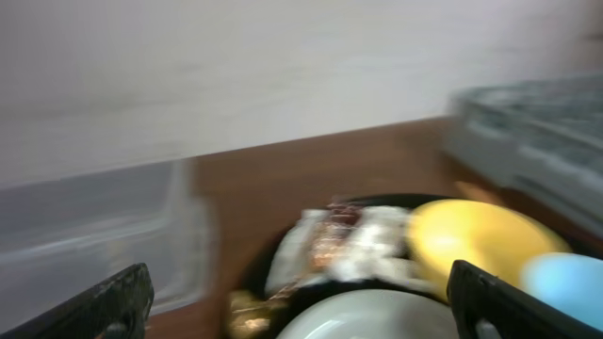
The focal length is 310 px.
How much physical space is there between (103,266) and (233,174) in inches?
9.43

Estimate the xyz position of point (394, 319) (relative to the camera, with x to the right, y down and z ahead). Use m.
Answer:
(0.079, 0.129, 0.263)

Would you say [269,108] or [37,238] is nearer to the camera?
[37,238]

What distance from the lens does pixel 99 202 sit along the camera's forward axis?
0.426 metres

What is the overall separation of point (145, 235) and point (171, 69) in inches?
11.96

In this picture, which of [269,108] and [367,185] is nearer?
[367,185]

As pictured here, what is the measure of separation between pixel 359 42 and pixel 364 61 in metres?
0.038

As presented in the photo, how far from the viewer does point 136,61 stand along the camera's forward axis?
0.521 metres

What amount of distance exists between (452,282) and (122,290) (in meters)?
0.095

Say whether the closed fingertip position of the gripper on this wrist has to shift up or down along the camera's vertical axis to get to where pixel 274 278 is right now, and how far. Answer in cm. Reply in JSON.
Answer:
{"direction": "down", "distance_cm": 7.7}

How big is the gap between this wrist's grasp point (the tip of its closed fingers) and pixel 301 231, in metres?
0.243

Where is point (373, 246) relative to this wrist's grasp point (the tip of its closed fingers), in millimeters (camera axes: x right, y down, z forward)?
(73, 44, 217)

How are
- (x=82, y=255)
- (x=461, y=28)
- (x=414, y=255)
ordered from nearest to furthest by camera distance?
(x=414, y=255), (x=82, y=255), (x=461, y=28)

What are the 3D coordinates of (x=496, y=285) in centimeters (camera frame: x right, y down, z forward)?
(4.8, 2.9, 7.5)

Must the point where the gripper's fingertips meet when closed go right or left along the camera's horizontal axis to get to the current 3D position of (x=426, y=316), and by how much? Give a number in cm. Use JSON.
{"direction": "right", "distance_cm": 10.5}

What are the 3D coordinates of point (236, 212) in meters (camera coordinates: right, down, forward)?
(-0.095, 0.060, 0.439)

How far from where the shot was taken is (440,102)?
27.14 inches

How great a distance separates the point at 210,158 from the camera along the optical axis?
1.974 feet

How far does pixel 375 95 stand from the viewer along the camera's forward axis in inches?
25.48

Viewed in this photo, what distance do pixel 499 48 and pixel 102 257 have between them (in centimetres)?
82.5

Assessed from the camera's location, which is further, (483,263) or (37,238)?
(37,238)

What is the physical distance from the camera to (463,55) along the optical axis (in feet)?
2.131

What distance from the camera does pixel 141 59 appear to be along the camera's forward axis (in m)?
0.522

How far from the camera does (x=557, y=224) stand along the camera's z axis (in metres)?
0.362

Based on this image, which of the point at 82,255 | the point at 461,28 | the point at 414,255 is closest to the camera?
the point at 414,255

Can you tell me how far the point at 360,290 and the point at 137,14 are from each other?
531 mm

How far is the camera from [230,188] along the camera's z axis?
1.635 ft
